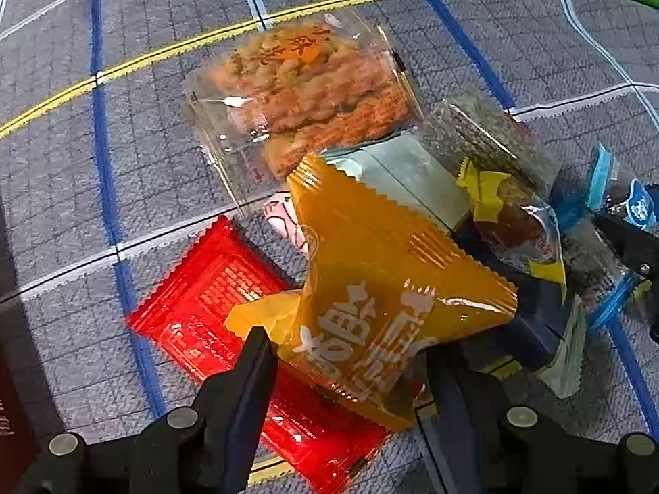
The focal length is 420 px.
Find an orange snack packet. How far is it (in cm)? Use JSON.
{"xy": [390, 286], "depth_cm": 9.3}
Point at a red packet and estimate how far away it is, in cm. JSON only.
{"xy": [326, 442], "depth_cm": 14.5}
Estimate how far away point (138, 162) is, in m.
0.185
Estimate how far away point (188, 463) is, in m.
0.067
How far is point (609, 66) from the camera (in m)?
0.228
